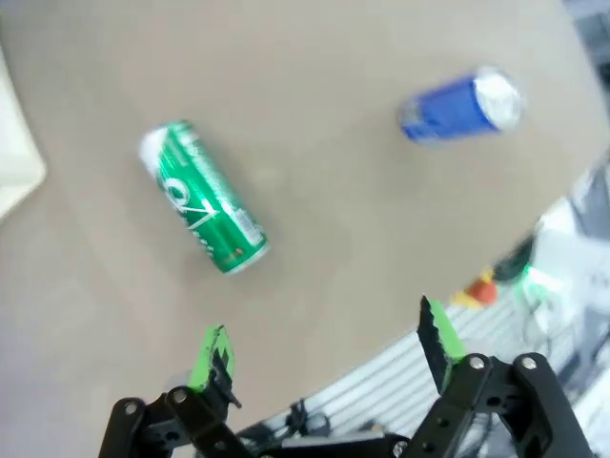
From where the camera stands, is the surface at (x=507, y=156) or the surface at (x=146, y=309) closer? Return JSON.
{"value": "surface at (x=146, y=309)"}
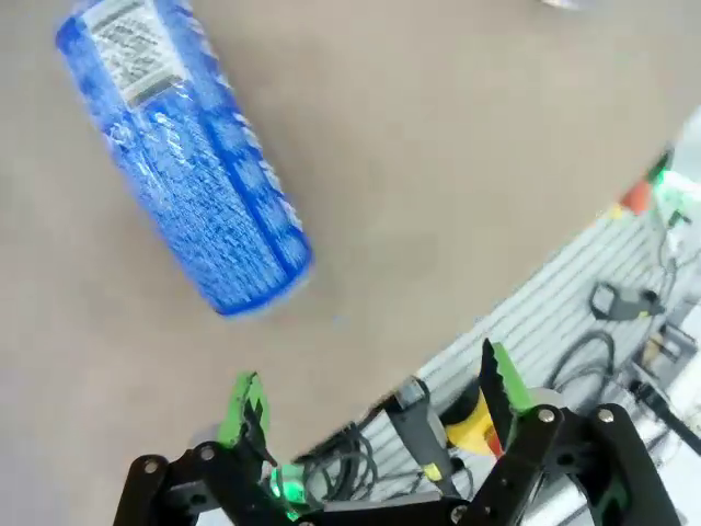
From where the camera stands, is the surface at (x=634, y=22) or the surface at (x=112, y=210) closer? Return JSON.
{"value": "surface at (x=112, y=210)"}
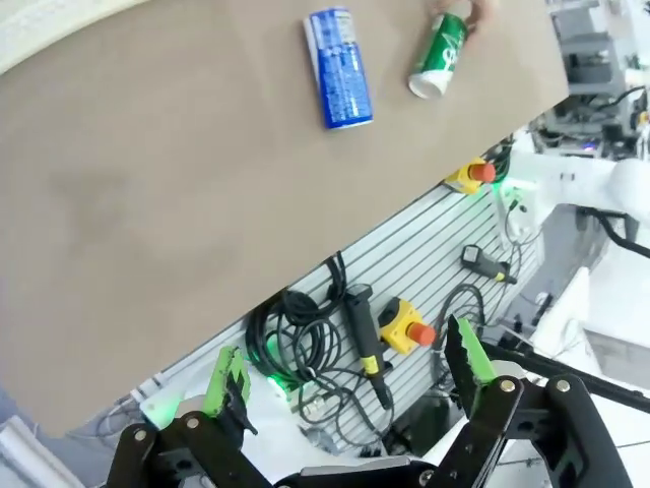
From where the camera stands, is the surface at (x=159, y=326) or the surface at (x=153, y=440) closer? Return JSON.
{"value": "surface at (x=153, y=440)"}
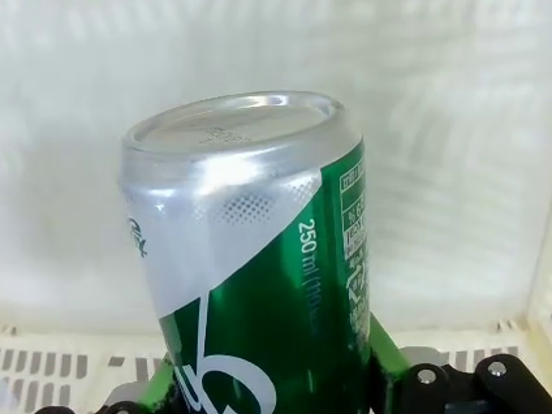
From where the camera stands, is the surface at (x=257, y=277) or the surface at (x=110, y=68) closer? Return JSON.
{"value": "surface at (x=257, y=277)"}
